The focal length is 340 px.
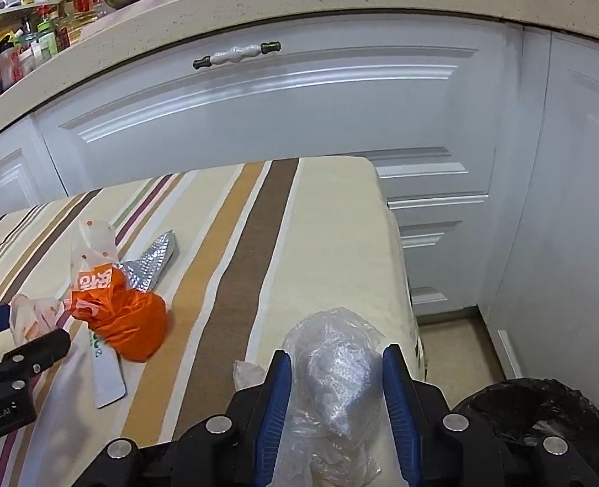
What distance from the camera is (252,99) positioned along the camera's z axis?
45.2cm

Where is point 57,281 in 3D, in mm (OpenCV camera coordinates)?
(-231, 29, 259)

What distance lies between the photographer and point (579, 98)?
285 mm

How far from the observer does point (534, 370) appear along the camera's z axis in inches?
17.98

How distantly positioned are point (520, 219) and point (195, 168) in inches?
21.65

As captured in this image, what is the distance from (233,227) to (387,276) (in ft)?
0.426

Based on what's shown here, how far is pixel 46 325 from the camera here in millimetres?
182

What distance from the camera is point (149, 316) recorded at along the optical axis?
0.562 feet

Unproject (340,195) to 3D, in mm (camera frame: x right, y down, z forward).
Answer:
(34, -41, 281)

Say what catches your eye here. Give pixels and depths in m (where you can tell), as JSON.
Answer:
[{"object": "black trash bin", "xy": [552, 415], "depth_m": 0.305}, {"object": "crumpled clear plastic bag", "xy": [334, 375]}]

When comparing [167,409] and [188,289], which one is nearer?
[167,409]

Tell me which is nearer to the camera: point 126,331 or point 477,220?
point 126,331

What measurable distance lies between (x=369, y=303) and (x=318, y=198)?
0.125 meters

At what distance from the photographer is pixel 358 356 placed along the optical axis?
117 mm

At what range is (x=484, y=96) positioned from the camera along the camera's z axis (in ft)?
1.418

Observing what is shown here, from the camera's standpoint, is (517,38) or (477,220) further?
(477,220)

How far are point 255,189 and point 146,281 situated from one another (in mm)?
140

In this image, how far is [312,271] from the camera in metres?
0.210
